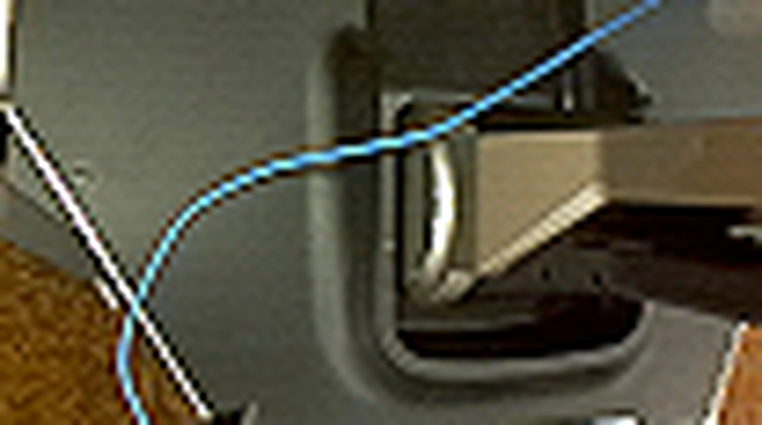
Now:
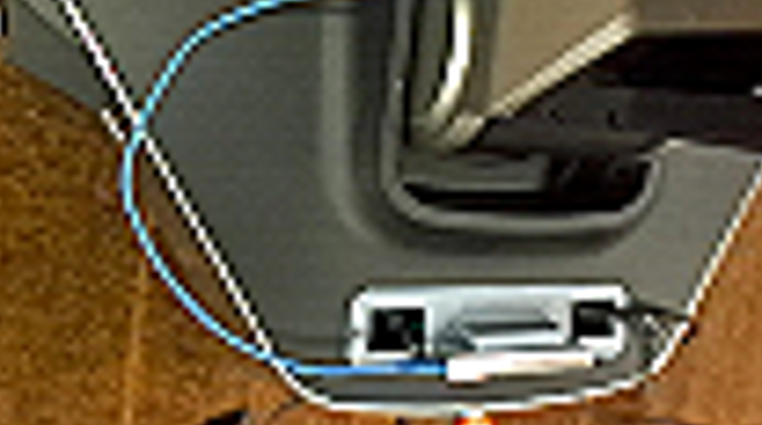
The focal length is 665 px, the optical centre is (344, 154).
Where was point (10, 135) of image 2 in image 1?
[4, 302]
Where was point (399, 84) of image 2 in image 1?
[389, 244]
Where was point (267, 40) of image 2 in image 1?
[256, 209]
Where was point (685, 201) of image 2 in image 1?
[682, 324]
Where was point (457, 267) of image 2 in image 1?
[463, 417]
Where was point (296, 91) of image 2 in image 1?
[287, 256]
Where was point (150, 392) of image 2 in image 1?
out of view
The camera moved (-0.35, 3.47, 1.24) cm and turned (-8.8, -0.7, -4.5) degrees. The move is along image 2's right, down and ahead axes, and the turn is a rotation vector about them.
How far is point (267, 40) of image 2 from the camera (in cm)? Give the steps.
Match in image 1: (256, 209)
Lens distortion: small
Corrected for the turn = (256, 209) rotated by (8.8, 0.7, 4.5) degrees = (264, 100)
Disparity in y = 100 − 40 = 60 px
Pixels from centre = 100 − 154 = -54 px
Depth = (focal length × move down − pixels from centre × move ahead) / disparity = (665 × 3.47 − (-54) × 1.24) / 60 = (2307.55 − (-66.96)) / 60 = 2374.51 / 60 = 39.6 cm
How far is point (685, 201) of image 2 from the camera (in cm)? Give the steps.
Match in image 1: (682, 324)
Lens distortion: small
Corrected for the turn = (682, 324) rotated by (8.8, 0.7, 4.5) degrees = (672, 245)
Disparity in y = 245 − 201 = 44 px
Pixels from centre = 245 − 154 = 91 px
Depth = (focal length × move down − pixels from centre × move ahead) / disparity = (665 × 3.47 − 91 × 1.24) / 44 = (2307.55 − 112.84) / 44 = 2194.71 / 44 = 49.9 cm
